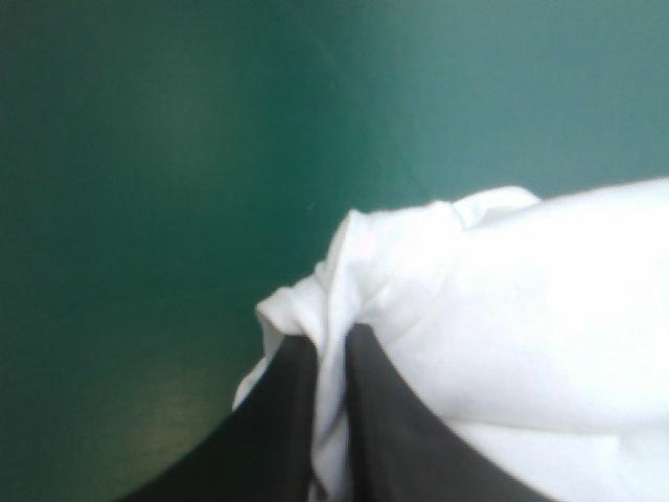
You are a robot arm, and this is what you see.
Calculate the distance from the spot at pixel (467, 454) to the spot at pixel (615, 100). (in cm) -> A straight line from the spot at pixel (467, 454) to the spot at pixel (615, 100) would be 13.7cm long.
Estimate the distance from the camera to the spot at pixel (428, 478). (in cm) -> The picture puts the spot at pixel (428, 478) at a depth of 6.3cm.
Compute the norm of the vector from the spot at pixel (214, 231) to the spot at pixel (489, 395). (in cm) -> The distance from the spot at pixel (214, 231) to the spot at pixel (489, 395) is 9.9cm.
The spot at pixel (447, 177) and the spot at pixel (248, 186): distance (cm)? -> The straight-line distance between the spot at pixel (447, 177) and the spot at pixel (248, 186) is 6.6cm.
